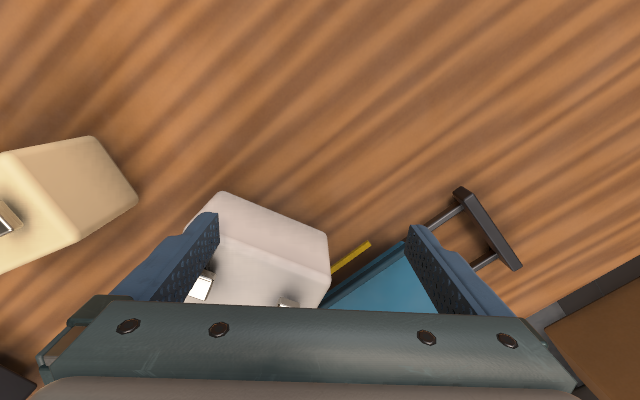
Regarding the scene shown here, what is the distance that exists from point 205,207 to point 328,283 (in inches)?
3.87

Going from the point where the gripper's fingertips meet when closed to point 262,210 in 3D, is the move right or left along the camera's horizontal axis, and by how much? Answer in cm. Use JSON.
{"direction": "left", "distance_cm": 4.3}

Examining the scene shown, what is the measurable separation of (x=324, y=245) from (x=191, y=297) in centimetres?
9.9

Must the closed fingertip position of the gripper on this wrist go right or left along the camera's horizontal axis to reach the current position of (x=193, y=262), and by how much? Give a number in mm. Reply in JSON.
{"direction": "left", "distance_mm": 53}

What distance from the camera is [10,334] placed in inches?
10.86

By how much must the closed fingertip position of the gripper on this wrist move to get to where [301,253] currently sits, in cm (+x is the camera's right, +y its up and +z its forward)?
(-1.0, -1.7, 2.8)

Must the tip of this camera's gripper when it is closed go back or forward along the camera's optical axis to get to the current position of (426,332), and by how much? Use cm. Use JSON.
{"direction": "back", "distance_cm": 9.4}

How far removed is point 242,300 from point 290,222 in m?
0.070

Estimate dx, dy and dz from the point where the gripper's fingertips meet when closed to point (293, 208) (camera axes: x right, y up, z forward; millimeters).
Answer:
(-19, 13, 71)

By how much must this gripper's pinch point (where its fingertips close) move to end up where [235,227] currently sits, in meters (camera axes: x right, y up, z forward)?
(-0.053, 0.002, 0.019)

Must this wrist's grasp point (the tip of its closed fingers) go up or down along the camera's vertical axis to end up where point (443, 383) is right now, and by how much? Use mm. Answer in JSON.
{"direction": "down", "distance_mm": 19}

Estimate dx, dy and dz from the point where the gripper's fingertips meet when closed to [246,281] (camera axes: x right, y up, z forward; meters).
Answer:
(-0.044, -0.032, 0.013)

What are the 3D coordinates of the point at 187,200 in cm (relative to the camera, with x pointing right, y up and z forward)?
(-11.1, 0.0, 22.8)

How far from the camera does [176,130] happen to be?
20.7cm

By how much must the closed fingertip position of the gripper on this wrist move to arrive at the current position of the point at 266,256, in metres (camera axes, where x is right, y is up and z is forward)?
(-0.030, -0.016, 0.009)

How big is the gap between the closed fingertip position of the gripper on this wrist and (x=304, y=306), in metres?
0.056

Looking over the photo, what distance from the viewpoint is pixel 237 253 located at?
16.8 cm

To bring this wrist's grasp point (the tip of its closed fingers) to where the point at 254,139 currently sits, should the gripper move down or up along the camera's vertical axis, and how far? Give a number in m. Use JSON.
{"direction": "up", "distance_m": 0.067}

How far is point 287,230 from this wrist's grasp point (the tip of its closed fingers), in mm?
53

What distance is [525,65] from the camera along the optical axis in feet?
0.647
